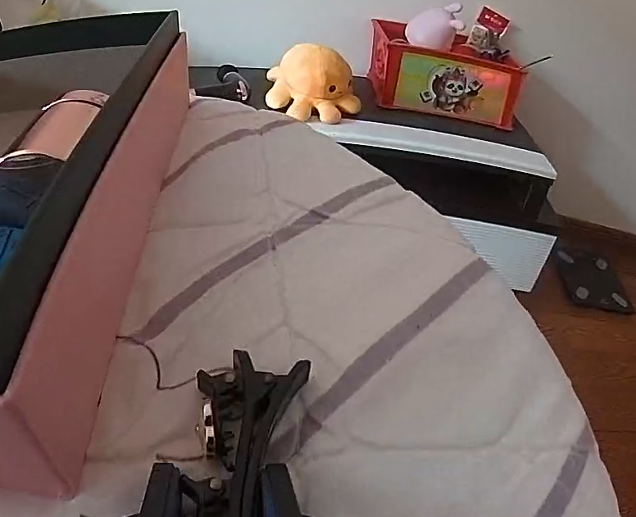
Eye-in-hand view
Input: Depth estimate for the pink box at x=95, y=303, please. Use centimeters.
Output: Roughly 12.8 cm from the viewpoint.
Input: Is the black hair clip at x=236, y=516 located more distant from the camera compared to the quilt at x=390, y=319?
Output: Nope
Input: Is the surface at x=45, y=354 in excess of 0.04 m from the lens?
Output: Yep
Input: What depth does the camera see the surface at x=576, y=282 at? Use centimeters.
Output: 136.5 cm.
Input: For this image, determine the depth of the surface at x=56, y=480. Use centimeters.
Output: Maybe 9.7 cm.
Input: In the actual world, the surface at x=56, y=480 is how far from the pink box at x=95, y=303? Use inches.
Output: approx 2.0 in
